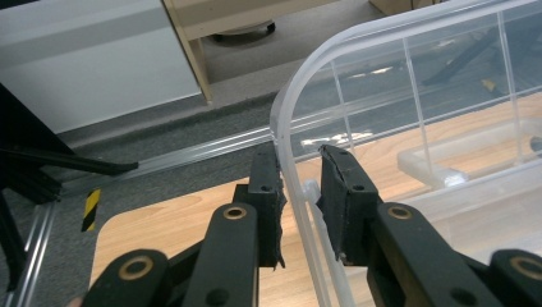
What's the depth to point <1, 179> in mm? I'd estimate 982 mm.
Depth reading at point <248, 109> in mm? About 1321 mm.
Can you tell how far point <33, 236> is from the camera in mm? It's about 1052 mm away.
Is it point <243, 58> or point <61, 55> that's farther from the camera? Farther: point <243, 58>
